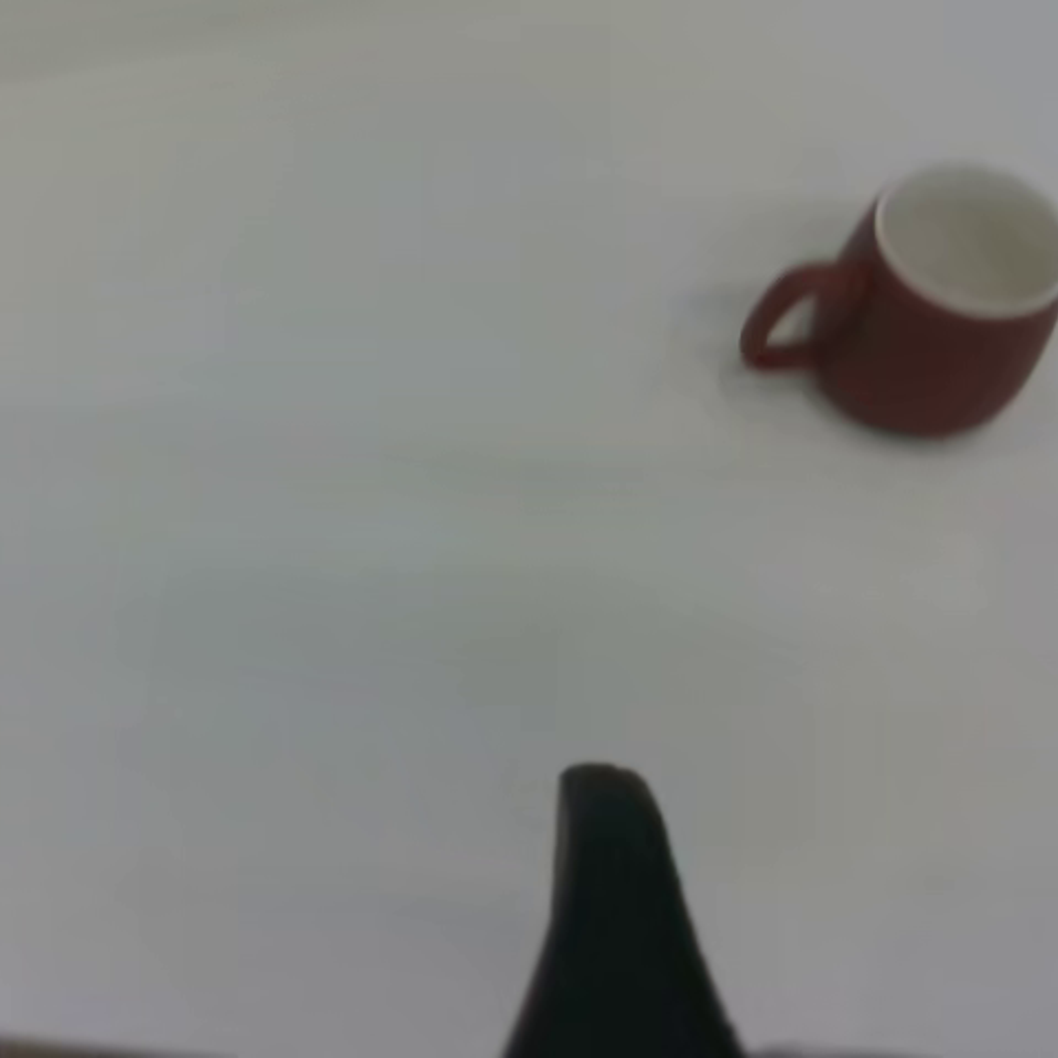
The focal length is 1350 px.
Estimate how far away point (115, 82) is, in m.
0.691
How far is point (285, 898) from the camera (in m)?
0.502
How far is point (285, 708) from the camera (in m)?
0.535
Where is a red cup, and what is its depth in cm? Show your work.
Location: (940, 298)
Edges: (843, 251), (1042, 351)
Size in the image = √((1042 − 843)² + (351 − 251)²) = 223 px
Real size ≈ 8.5 cm
Distance = focal length × real size / size in the image = 1350 × 8.5 / 223 = 51.5 cm
